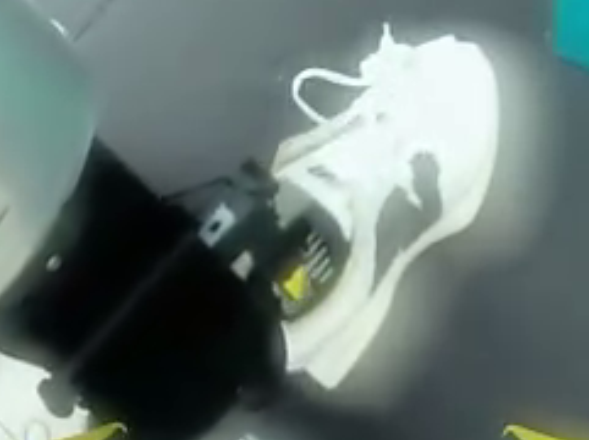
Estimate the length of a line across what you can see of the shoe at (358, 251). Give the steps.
True size ≈ 23.4 cm
Endpoints: (320, 382), (419, 44)
Size in pixels = sqrt((419 - 320)^2 + (382 - 44)^2) = 352 px
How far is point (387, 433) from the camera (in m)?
0.338
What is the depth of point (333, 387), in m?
0.360
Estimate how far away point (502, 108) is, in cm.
39.3
